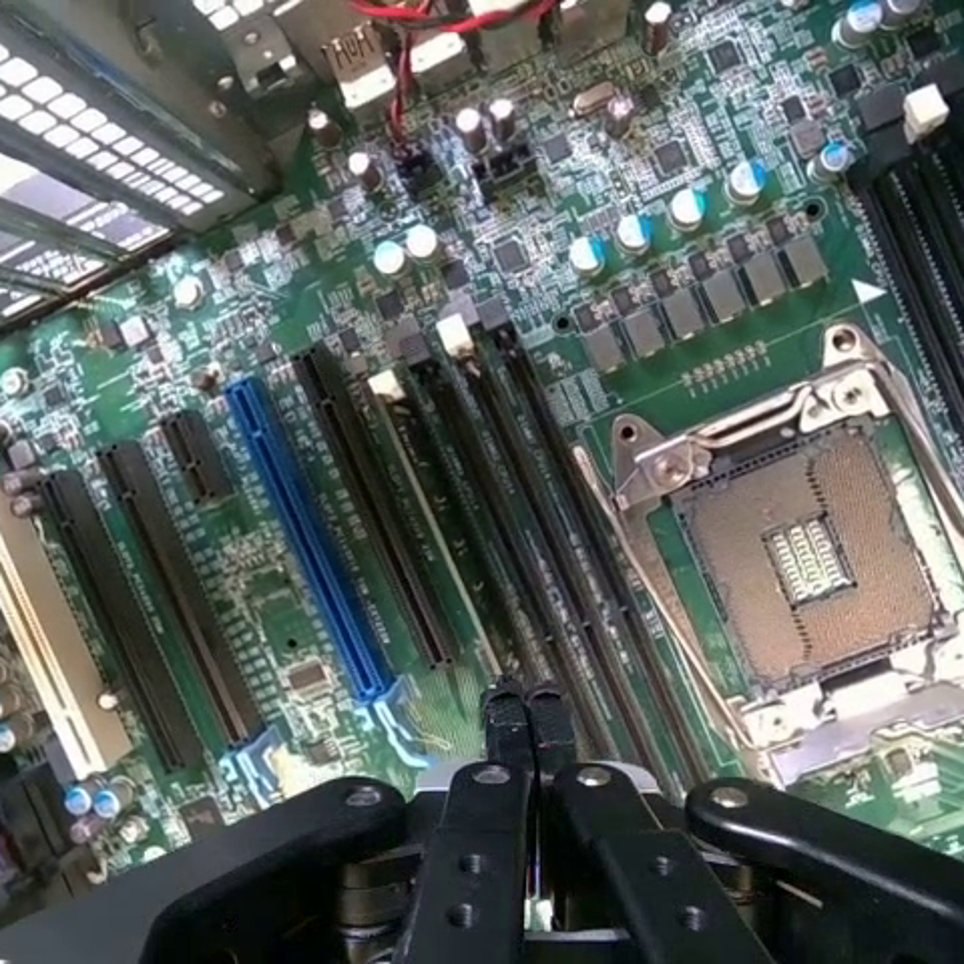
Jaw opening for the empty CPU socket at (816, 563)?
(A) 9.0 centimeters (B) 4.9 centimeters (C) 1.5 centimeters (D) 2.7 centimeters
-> (B)
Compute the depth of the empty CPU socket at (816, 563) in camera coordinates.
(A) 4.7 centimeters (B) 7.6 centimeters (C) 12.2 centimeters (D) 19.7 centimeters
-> (D)
